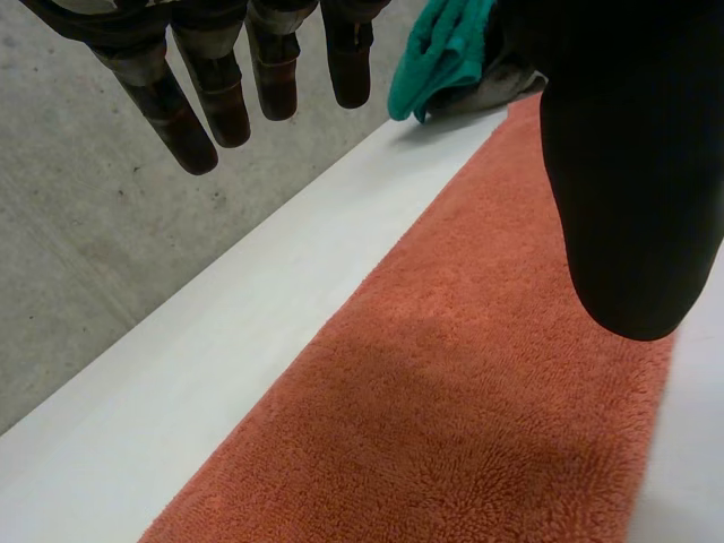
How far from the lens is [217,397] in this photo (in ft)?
1.029

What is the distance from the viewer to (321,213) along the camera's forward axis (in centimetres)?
58.5

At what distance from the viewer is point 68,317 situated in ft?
1.856

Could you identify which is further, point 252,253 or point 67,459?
point 252,253

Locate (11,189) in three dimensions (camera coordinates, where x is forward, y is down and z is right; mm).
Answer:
(527, -103, -421)

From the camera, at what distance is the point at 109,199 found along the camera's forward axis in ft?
1.952

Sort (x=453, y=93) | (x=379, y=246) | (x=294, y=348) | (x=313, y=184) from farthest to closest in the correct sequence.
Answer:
(x=313, y=184)
(x=453, y=93)
(x=379, y=246)
(x=294, y=348)

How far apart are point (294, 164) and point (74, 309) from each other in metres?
0.406

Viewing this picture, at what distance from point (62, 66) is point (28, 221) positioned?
202 millimetres

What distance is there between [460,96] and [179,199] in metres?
0.425

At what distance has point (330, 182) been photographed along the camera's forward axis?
706 millimetres

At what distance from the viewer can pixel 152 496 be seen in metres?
0.257

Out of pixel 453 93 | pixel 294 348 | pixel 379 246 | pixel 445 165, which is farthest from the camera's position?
pixel 453 93

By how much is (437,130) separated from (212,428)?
19.88 inches

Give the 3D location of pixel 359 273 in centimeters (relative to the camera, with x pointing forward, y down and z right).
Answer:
(36.8, -0.2, -0.3)

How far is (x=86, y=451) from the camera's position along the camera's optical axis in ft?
1.150

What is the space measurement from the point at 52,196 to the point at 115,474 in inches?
16.29

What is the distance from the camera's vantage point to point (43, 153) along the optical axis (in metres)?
0.547

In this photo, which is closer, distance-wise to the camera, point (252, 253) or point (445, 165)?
point (445, 165)

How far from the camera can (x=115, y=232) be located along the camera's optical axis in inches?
23.64

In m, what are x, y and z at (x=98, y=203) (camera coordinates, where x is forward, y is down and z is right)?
(0.587, -0.096, -0.352)

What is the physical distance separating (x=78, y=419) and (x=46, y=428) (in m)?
0.062

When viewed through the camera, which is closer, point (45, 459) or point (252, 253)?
point (45, 459)
